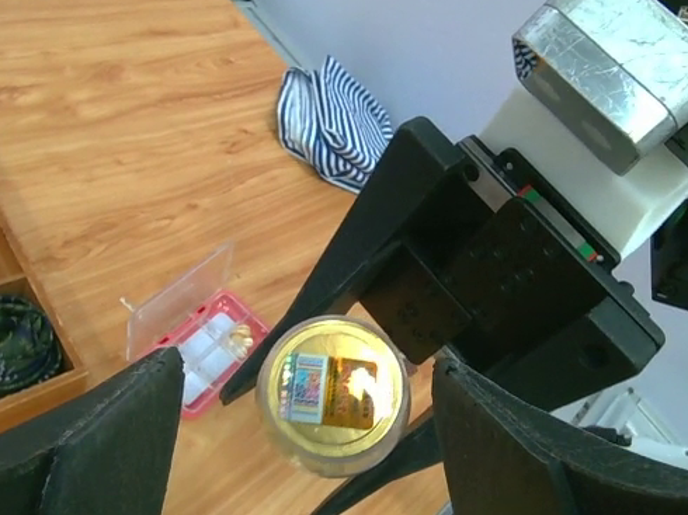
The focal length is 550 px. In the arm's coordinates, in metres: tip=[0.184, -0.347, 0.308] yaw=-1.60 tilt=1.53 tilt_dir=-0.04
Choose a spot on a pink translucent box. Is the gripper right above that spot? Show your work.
Pink translucent box: pixel (200, 317)
Spot straight below the gripper: (303, 366)
Offset right in the image: about 0.012 m, ignoring height (the point only appears left of the landing spot because of the viewpoint)
Offset up in the image: about 0.191 m
Image right, in the arm's axes = (cos(yaw), sin(yaw)) = (cos(-1.60), sin(-1.60)) = (-0.029, -1.000)
Image up, in the arm's axes = (-sin(yaw), cos(yaw)) = (1.000, -0.029)
Move = offset right * image right + offset up * image up = 0.012 * (-0.029, -1.000) + 0.191 * (1.000, -0.029) = (0.191, -0.018) m
Target = tip + move = (0.184, -0.347) + (0.191, -0.018) = (0.375, -0.365) m
Length of the move = sqrt(0.191^2 + (-0.018)^2) = 0.192 m
Lined up (within 0.02 m)? 0.192 >= 0.02, so no
